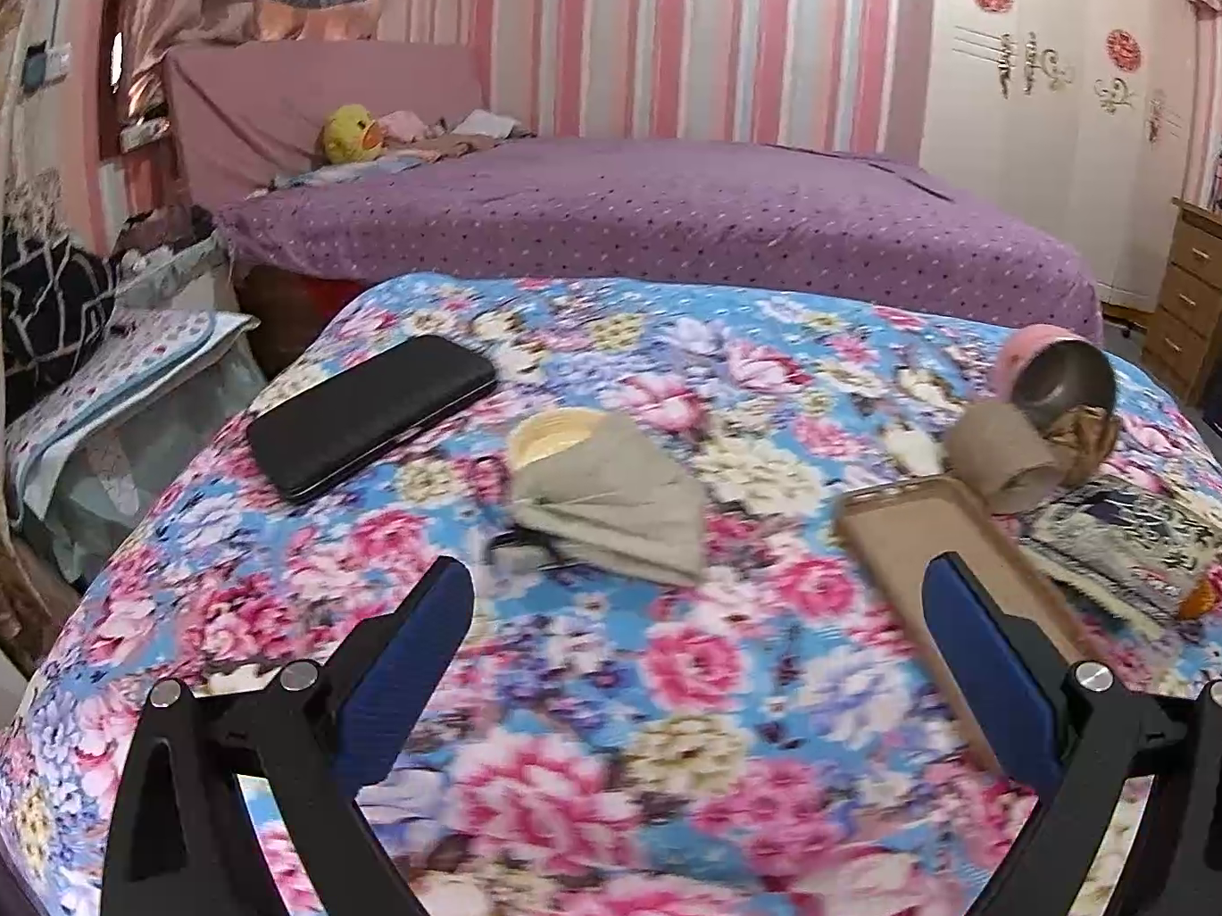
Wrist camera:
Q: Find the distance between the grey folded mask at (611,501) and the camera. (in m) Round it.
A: The camera is 0.21 meters from the grey folded mask at (611,501).
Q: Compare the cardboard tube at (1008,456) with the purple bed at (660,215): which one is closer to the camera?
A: the cardboard tube
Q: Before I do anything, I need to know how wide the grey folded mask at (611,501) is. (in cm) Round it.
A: It measures about 8 centimeters.
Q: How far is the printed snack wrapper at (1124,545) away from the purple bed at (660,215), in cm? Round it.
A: It comes to 90 centimeters.
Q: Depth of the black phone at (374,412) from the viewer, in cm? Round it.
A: Estimated at 27 centimeters.
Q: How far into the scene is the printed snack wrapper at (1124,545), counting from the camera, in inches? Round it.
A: It's roughly 8 inches from the lens.
